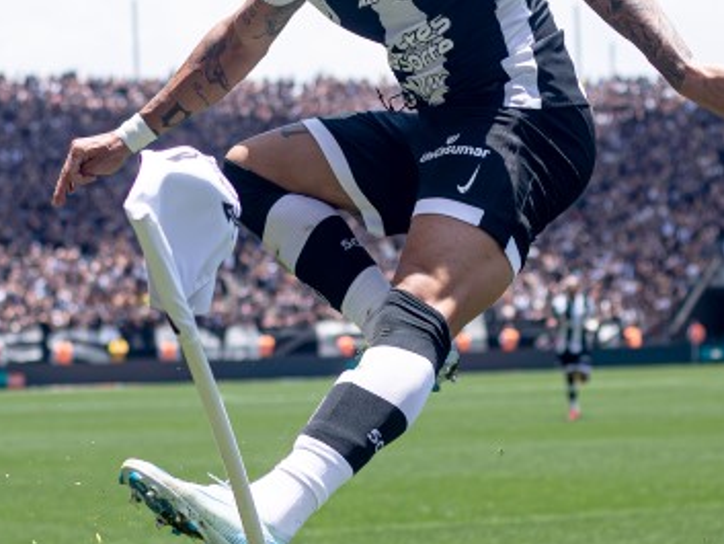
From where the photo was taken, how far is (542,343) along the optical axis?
50.5 metres

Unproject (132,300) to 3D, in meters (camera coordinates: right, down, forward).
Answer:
(-6.11, 0.77, 50.59)

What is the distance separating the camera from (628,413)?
26502 millimetres

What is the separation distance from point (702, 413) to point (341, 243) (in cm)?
2129

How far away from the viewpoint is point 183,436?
74.4ft

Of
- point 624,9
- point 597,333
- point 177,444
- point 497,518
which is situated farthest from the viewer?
point 597,333

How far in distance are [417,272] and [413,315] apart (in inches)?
6.6

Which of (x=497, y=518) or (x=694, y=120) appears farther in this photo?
(x=694, y=120)

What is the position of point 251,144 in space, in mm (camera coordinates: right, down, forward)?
(-296, -340, 5090)

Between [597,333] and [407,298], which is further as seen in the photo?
[597,333]

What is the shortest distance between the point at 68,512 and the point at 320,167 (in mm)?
10477

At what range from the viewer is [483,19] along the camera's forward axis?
4.93m

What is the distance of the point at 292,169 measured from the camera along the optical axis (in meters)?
5.09

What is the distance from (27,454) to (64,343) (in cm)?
2732

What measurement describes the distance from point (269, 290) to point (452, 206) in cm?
4634

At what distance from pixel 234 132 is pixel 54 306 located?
30.9 feet

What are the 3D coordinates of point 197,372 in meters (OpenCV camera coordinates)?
(-0.32, 0.19, 3.67)

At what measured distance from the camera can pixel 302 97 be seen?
58.6m

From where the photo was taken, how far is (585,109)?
200 inches

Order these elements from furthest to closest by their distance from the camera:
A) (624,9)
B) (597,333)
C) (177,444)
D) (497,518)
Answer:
(597,333)
(177,444)
(497,518)
(624,9)

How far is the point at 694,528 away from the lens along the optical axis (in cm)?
1151

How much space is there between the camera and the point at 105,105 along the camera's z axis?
189ft
